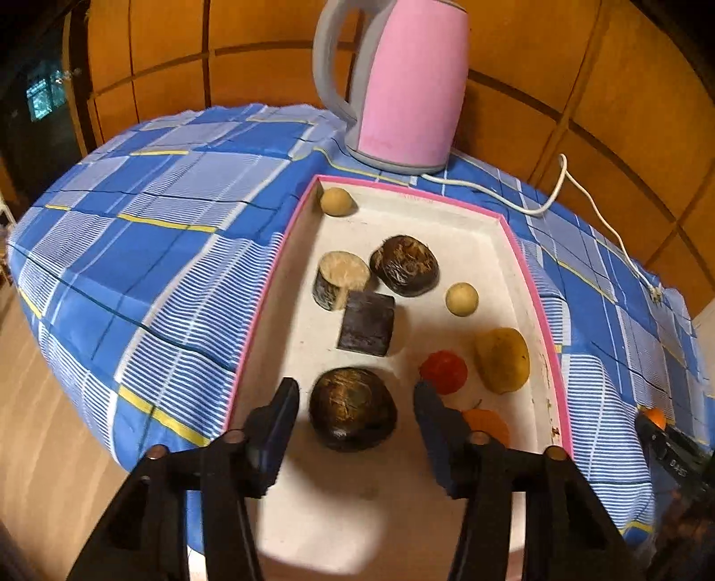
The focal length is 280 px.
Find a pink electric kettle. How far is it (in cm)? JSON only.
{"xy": [401, 115], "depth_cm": 24.9}
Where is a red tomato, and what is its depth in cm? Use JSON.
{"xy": [445, 370], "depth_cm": 14.3}
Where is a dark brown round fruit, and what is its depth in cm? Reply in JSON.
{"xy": [353, 412], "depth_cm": 12.1}
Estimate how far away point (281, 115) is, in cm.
41.1
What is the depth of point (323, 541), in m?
0.102
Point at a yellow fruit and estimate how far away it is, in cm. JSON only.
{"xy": [502, 354], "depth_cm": 15.5}
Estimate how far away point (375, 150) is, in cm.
29.0
